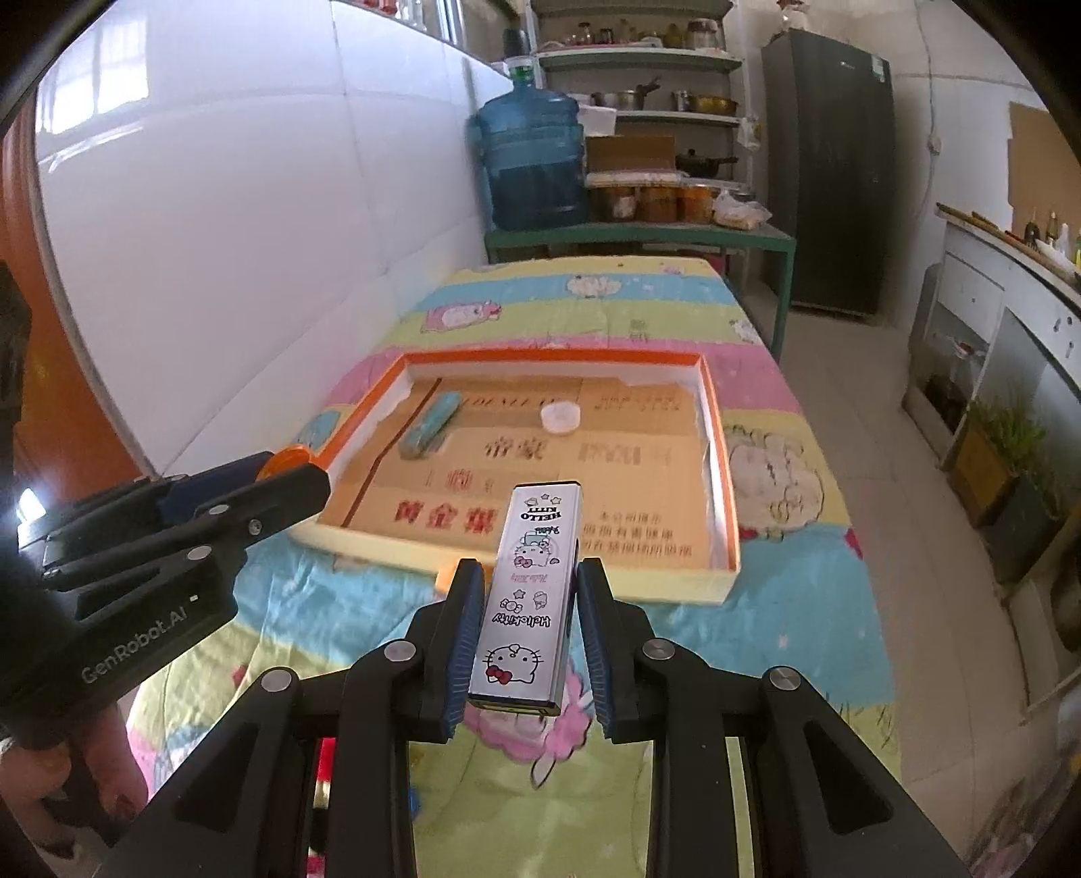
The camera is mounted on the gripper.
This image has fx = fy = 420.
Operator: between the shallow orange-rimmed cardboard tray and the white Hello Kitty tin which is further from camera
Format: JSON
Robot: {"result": "shallow orange-rimmed cardboard tray"}
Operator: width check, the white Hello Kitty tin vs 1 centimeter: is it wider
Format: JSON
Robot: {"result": true}
